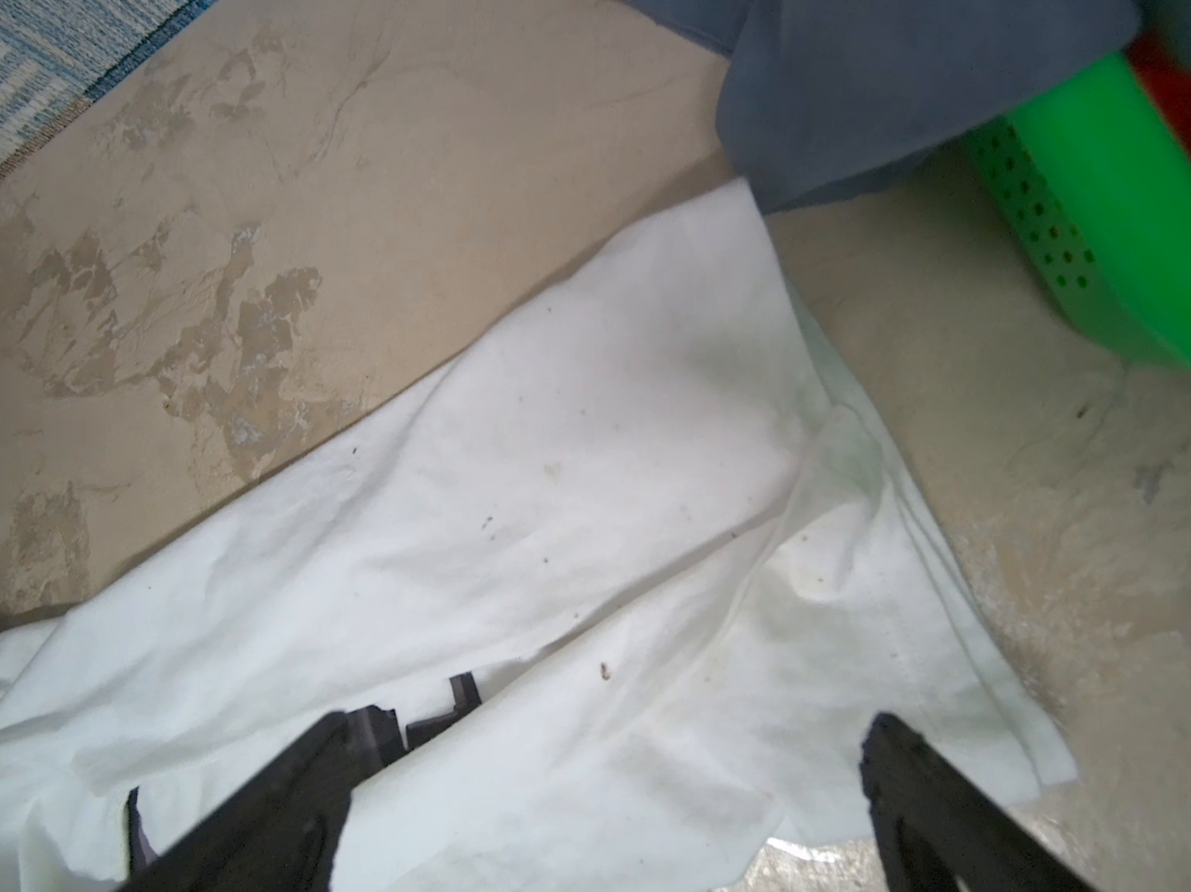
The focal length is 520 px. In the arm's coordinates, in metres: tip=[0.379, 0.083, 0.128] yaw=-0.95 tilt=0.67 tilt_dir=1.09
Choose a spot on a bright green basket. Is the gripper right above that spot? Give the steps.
Bright green basket: pixel (1164, 281)
Where the gripper would land: (699, 644)
Offset right in the image ≈ 0.094 m
Offset up in the image ≈ 0.076 m
Image right, in the arm's axes = (cos(yaw), sin(yaw)) = (cos(-0.95), sin(-0.95)) = (0.582, -0.813)
Image up, in the arm's axes = (-sin(yaw), cos(yaw)) = (0.813, 0.582)
Move = offset right × image right + offset up × image up = 0.094 × (0.582, -0.813) + 0.076 × (0.813, 0.582) = (0.116, -0.032) m
Target = tip + move = (0.379, 0.083) + (0.116, -0.032) = (0.495, 0.051) m
Length of the move = √(0.116² + (-0.032)²) = 0.120 m
Lined up (within 0.02 m)? 0.120 ≥ 0.02, so no
